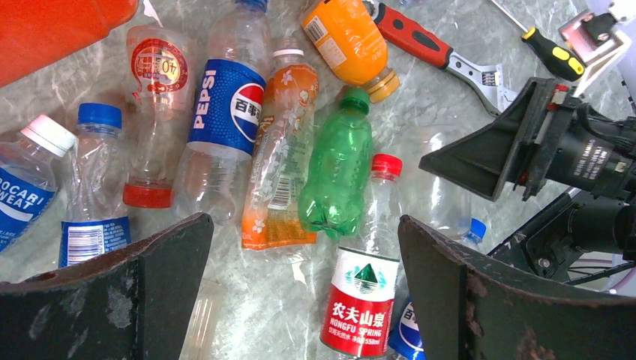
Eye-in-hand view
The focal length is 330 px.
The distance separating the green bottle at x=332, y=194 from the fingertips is 135 mm.
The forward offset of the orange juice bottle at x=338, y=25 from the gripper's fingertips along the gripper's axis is 230 mm.
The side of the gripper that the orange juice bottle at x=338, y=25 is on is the right.
